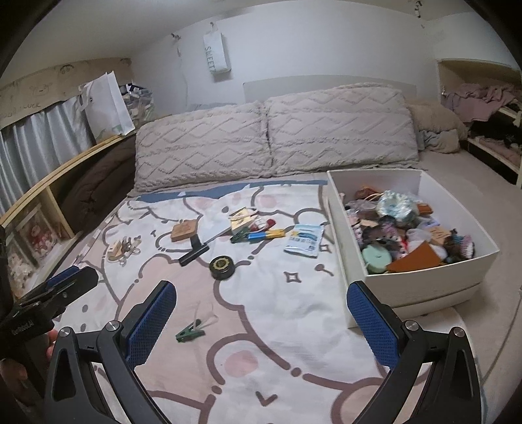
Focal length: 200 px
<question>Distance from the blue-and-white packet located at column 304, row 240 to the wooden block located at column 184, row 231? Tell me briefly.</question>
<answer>Around 314 millimeters.</answer>
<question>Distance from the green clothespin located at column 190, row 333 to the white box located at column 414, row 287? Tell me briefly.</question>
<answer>Around 321 millimeters.</answer>
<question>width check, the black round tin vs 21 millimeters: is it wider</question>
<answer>yes</answer>
